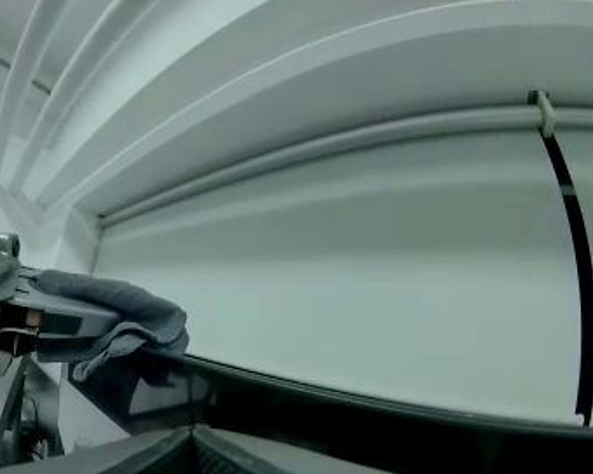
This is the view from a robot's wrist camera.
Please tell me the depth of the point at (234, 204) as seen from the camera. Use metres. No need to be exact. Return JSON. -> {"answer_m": 0.81}
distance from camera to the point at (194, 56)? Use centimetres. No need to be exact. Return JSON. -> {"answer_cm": 70}
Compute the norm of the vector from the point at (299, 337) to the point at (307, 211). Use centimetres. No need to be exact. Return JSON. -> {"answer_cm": 31}
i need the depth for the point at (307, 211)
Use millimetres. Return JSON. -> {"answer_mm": 690}
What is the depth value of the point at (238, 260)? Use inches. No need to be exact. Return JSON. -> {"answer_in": 28}
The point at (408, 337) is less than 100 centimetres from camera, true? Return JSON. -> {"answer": true}
